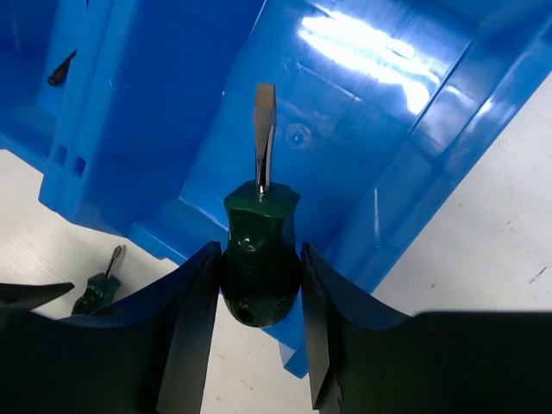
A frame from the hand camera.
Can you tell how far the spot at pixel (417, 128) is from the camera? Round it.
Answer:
About 21 centimetres.
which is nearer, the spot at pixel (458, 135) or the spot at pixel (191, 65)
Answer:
It's the spot at pixel (458, 135).
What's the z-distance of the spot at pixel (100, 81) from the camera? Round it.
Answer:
Roughly 14 centimetres.
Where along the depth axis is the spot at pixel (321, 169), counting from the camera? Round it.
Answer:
It's roughly 24 centimetres from the lens.
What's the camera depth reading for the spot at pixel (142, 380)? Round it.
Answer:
It's about 6 centimetres away.
